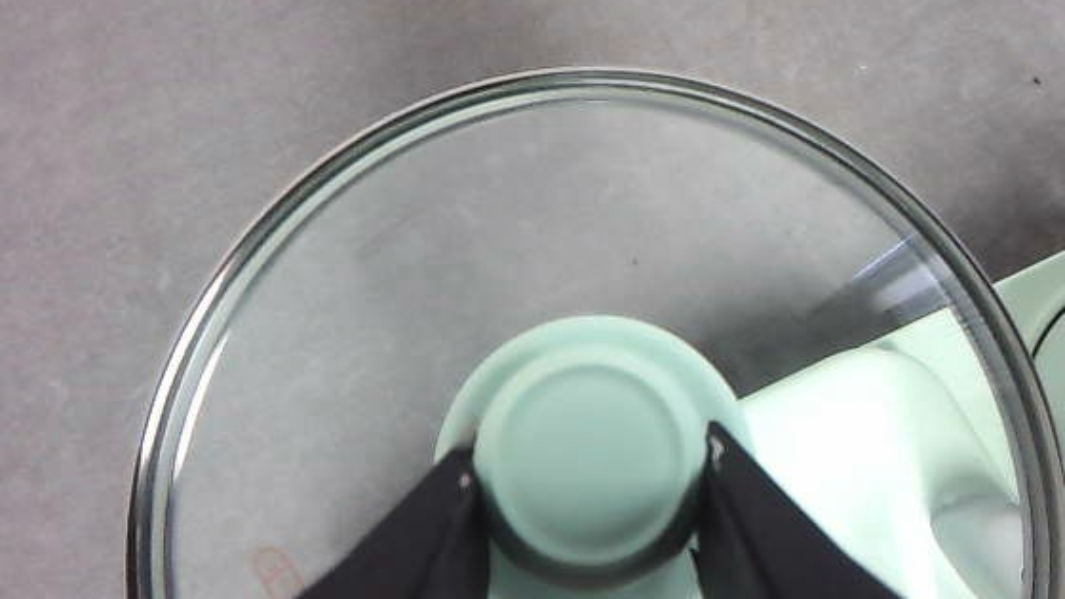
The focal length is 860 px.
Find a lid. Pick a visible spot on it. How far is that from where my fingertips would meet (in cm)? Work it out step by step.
Where the fingertips would meet: at (599, 457), depth ≈ 12.3 cm
Lid: at (630, 234), depth ≈ 40.2 cm
Forward = object depth - fingertip depth = 40.2 - 12.3 = 27.9 cm
Right of the fingertips ≈ 1.7 cm
Down from the fingertips ≈ -3.7 cm
Distance = √(forward² + right² + down²) = √(27.9² + 1.7² + (-3.7)²) = 28.2 cm
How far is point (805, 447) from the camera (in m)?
0.29
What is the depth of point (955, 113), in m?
0.43
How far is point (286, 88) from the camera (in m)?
0.44
